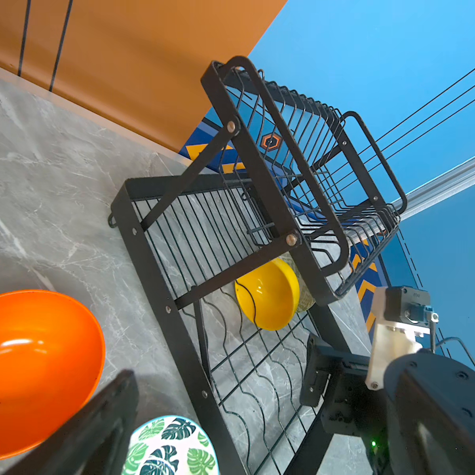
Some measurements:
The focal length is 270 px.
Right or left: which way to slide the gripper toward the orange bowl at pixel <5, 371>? Left for the orange bowl at pixel <5, 371>.
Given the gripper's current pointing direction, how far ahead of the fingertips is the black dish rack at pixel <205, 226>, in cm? 35.9 centimeters ahead.
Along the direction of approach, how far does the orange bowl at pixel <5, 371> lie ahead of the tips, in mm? Around 93 millimeters to go.
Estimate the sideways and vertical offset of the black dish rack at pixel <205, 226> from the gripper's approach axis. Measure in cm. The alignment correction needed for the black dish rack at pixel <205, 226> in the gripper's own frame is 11.3 centimeters left and 11.2 centimeters down.
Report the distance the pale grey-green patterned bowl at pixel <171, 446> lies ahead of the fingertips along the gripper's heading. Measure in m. Still 0.095 meters.
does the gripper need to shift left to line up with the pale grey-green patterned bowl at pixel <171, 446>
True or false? True.
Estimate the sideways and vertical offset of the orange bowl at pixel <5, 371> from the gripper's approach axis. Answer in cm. To center the orange bowl at pixel <5, 371> on the tool axis, the gripper moves 23.0 centimeters left and 11.7 centimeters down.
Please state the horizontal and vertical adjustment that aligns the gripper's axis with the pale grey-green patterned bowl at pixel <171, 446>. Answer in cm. Move the gripper 10.5 centimeters left and 22.9 centimeters down.
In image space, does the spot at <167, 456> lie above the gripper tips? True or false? False.
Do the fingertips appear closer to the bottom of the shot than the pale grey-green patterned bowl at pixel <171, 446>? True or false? False.
